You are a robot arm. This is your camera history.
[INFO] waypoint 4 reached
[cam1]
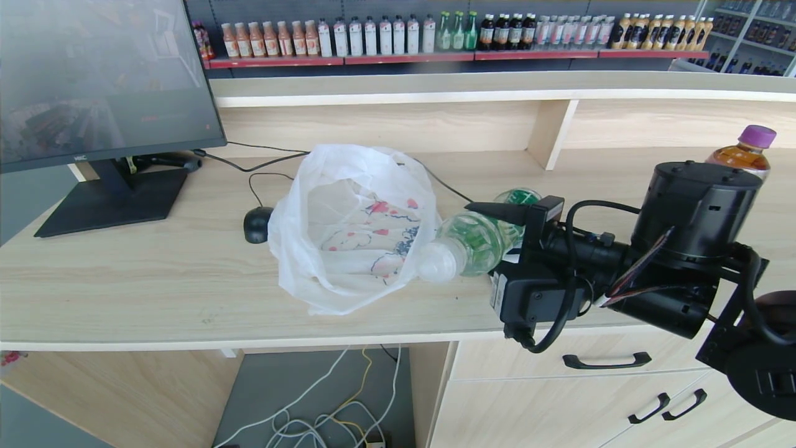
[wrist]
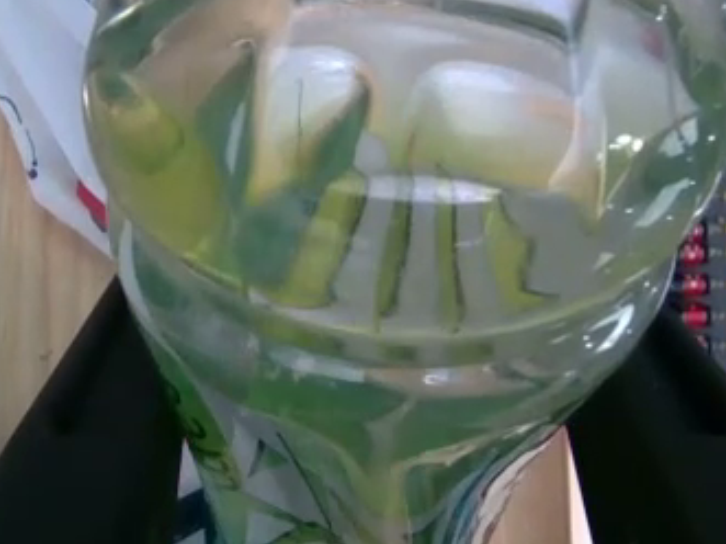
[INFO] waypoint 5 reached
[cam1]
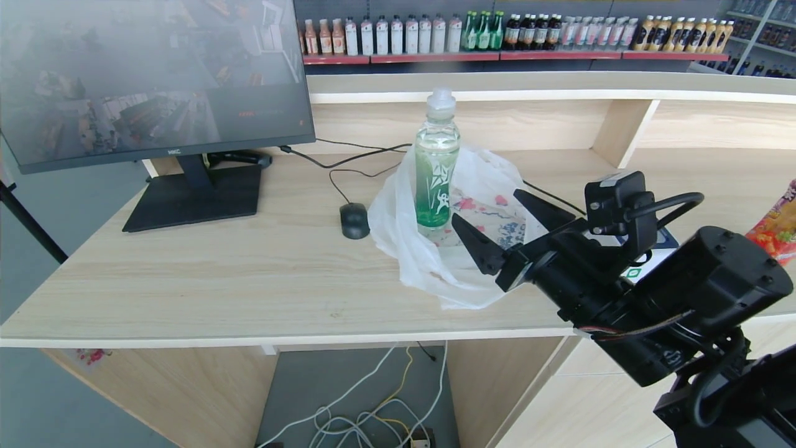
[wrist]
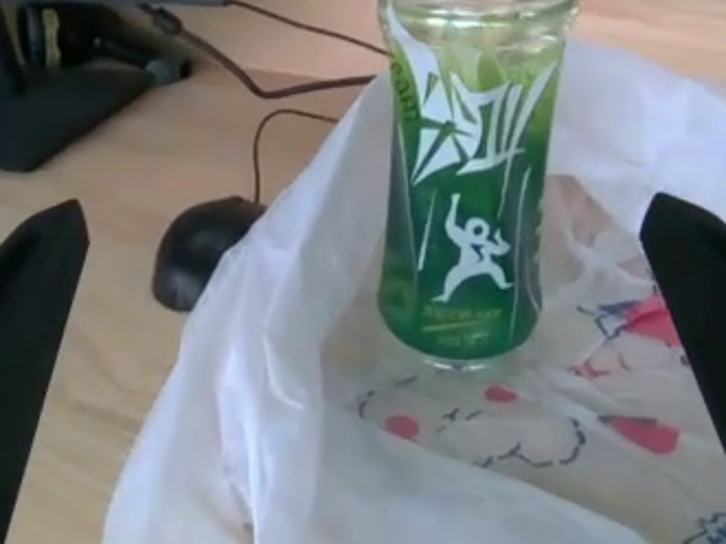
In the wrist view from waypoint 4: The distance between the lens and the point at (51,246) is 22.9 centimetres.
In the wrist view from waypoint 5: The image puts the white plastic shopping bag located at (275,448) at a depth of 23.2 centimetres.
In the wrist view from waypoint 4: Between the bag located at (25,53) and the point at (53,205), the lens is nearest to the bag located at (25,53).
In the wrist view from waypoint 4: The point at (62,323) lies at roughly 23.3 centimetres from the camera.
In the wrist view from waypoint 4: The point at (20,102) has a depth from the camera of 19.4 centimetres.
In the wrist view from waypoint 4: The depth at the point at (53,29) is 18.8 centimetres.
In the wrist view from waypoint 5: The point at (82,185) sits 48.9 centimetres from the camera.
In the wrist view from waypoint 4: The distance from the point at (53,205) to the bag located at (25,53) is 5.3 centimetres.
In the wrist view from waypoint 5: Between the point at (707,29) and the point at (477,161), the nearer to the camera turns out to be the point at (477,161).
